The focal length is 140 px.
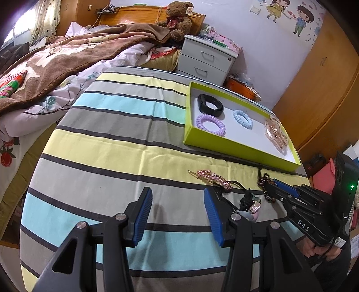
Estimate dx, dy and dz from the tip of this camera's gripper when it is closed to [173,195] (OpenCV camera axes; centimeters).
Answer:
(-0.4, 1.0, 1.9)

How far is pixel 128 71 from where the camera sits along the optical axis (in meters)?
0.290

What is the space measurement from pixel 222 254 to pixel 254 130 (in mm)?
263

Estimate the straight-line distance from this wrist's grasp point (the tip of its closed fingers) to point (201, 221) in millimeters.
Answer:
49

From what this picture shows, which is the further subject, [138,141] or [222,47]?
[222,47]

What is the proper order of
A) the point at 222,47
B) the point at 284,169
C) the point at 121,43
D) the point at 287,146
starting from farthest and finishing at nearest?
1. the point at 222,47
2. the point at 121,43
3. the point at 287,146
4. the point at 284,169

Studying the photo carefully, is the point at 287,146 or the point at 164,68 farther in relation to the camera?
the point at 164,68

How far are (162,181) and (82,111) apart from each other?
0.172 meters

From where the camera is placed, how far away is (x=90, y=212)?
0.365 feet

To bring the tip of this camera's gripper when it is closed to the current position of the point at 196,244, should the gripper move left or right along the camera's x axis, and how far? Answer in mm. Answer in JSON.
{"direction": "right", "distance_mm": 20}

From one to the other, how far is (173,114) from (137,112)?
0.060m

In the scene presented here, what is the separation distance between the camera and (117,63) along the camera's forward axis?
43.0 centimetres

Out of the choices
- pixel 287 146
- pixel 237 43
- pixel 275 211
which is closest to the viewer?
pixel 275 211

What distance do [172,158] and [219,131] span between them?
9.7cm

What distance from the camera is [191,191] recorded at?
158 millimetres

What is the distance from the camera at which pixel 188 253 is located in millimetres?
115

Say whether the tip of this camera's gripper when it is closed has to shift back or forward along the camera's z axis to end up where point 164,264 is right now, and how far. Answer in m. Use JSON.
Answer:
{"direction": "back", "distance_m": 0.027}

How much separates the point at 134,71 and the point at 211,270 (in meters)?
0.412

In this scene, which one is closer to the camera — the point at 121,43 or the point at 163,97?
the point at 163,97

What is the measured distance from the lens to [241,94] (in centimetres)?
107.1

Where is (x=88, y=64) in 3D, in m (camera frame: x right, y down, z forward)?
(-0.348, -0.348, 0.365)

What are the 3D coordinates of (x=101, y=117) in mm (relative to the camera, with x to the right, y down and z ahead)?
(-116, -56, 183)

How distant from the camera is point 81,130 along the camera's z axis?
0.161 m

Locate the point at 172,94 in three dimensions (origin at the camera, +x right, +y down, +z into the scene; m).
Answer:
(-0.010, -0.123, 0.265)

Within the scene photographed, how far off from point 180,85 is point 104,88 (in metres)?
0.171

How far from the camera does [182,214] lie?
0.140m

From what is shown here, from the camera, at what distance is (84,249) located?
4.6cm
